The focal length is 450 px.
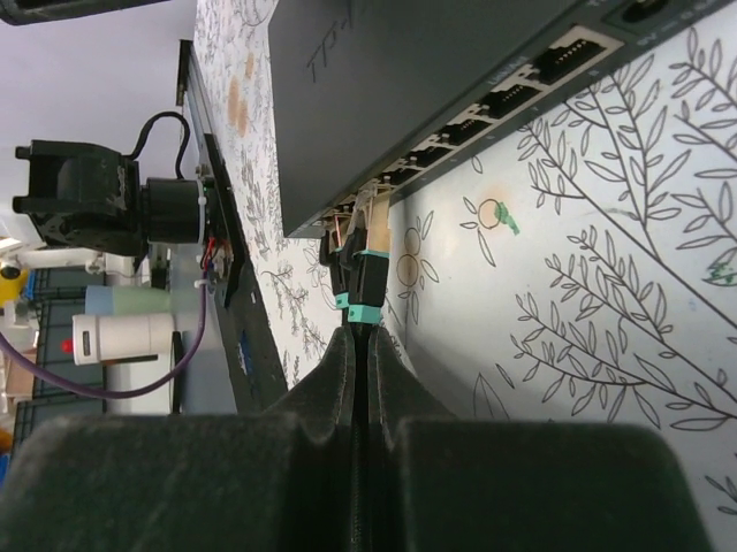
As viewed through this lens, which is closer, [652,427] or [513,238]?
[652,427]

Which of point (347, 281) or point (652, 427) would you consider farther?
point (347, 281)

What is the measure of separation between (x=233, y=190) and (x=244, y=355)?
140 millimetres

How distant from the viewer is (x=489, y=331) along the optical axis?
4.76 inches

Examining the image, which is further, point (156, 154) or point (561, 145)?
point (156, 154)

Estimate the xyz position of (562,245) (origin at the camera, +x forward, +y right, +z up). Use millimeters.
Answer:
(101, 43, 8)

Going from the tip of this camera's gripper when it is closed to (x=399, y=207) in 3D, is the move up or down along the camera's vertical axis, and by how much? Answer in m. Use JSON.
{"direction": "up", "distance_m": 0.045}

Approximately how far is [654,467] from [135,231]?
425mm

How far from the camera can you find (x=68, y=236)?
362 millimetres

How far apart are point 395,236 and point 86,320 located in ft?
2.583

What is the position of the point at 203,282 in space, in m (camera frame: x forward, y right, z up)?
(0.513, -0.188, -0.001)

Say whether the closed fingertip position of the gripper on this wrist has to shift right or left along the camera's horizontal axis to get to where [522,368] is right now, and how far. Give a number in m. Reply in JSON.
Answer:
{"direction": "right", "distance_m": 0.039}

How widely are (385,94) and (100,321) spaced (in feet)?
2.687

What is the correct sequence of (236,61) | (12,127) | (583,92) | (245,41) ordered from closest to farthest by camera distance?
(583,92)
(245,41)
(236,61)
(12,127)

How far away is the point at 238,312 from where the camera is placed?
0.384 meters

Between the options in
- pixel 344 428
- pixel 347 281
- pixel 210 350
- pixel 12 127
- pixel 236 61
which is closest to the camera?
pixel 344 428

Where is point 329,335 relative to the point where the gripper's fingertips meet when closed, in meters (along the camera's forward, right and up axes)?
(0.064, -0.017, -0.006)

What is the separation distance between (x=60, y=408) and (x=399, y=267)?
2.484 meters

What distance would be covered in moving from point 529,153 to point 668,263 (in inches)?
1.65

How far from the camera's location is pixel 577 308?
98mm

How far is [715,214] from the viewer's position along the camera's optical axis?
7.4 cm

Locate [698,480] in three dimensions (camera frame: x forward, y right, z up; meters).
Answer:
(0.078, 0.057, -0.035)

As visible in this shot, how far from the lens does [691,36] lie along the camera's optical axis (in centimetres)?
7.7

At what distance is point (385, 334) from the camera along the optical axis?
135mm

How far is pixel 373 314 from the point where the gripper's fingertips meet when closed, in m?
0.016

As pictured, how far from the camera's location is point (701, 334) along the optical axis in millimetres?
77

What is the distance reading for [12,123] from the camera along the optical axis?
0.599 m
